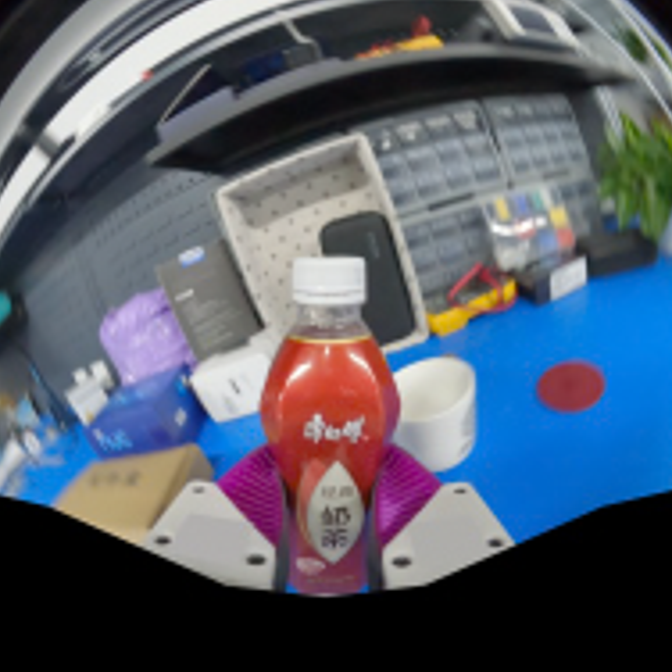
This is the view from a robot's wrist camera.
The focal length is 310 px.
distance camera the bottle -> 102 millimetres.
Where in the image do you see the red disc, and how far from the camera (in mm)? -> 570,384, 270 millimetres
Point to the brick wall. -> I can't see the brick wall here.
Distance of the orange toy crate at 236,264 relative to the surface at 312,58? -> I don't see the orange toy crate anywhere in the frame.
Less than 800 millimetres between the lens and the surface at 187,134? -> Yes.
